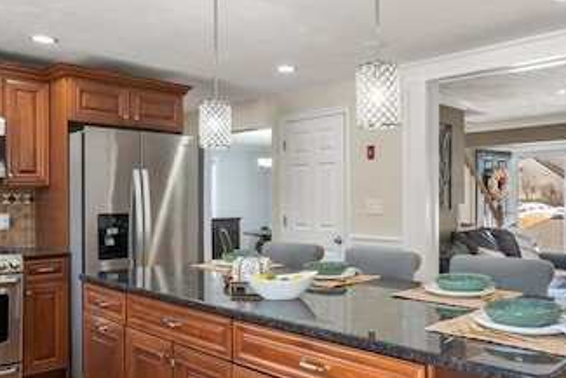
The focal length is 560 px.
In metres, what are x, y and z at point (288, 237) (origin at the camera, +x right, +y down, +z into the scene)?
(0.05, 0.46, 5.27)

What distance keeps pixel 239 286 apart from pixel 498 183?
645 centimetres

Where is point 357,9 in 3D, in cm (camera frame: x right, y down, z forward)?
(41, -97, 303)

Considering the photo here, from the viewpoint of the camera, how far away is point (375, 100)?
2.22 m

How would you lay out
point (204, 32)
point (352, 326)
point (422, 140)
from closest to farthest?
point (352, 326) < point (204, 32) < point (422, 140)

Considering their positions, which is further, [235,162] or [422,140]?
[235,162]

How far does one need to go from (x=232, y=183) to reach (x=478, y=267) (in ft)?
27.4

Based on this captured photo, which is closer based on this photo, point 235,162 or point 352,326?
point 352,326

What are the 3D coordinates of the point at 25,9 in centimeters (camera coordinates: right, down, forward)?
(-137, -95, 304)

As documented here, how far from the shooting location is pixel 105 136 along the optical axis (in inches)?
156

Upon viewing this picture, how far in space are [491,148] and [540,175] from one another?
77 cm

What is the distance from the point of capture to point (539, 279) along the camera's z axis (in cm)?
240

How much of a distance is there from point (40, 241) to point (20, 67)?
1.29 meters

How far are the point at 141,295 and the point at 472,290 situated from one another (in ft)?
4.40

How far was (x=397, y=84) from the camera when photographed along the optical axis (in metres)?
2.24

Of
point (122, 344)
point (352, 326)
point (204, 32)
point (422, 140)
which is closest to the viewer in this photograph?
point (352, 326)

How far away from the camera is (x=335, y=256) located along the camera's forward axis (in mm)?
4888

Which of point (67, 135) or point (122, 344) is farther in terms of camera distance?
point (67, 135)

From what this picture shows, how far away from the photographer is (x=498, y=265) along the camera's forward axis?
2502mm

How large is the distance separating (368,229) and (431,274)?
66cm

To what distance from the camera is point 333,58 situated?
4.03m

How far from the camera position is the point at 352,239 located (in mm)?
4664

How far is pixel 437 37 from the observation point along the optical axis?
3518 millimetres
